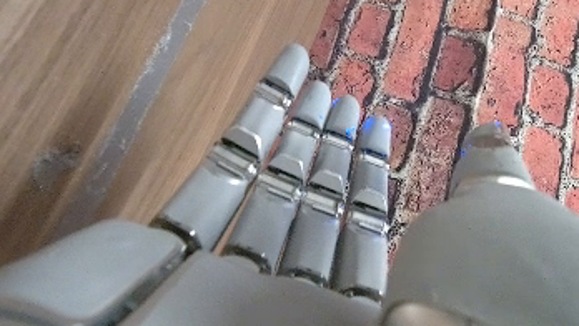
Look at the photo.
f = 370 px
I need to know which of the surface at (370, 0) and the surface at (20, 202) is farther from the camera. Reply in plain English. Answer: The surface at (370, 0) is the farther one.
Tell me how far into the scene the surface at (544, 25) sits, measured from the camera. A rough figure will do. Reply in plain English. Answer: Roughly 52 cm.
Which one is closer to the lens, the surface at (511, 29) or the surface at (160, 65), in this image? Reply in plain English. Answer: the surface at (160, 65)
